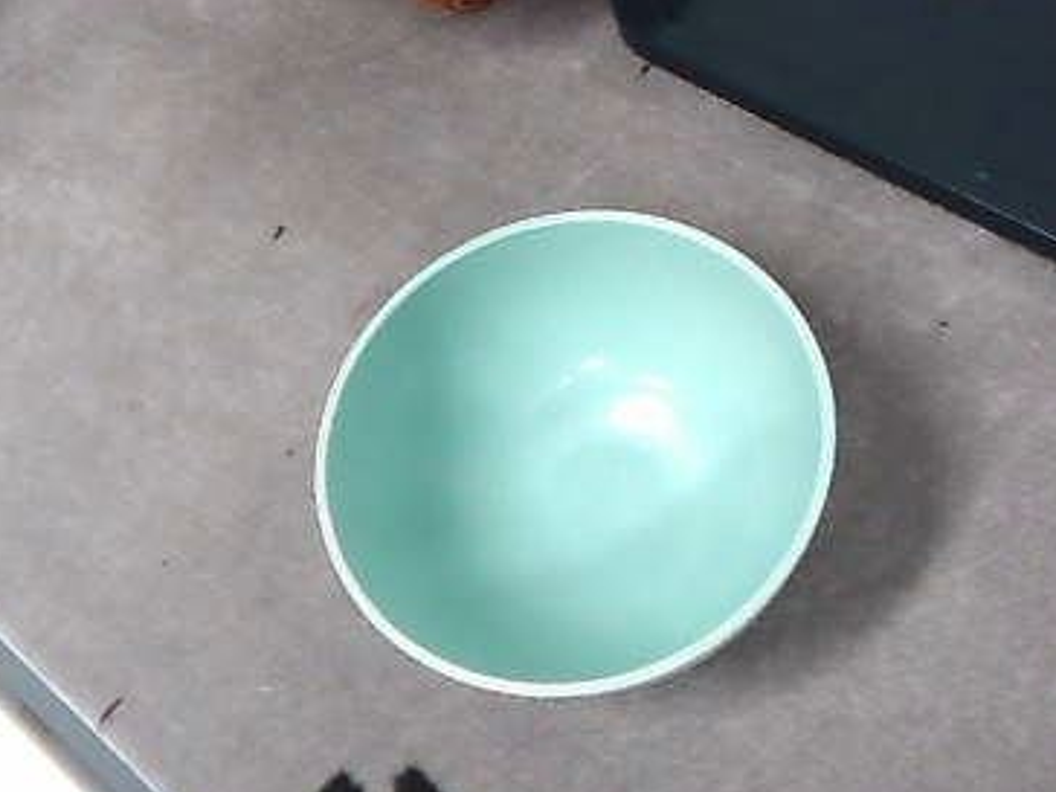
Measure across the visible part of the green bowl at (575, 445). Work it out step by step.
Actual span ≈ 12.4 cm
Edges: (317, 454), (834, 454)
Span in the image = 834 - 317 = 517 px
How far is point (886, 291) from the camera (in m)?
0.344
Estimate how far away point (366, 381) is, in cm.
34.1
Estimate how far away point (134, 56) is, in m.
0.464
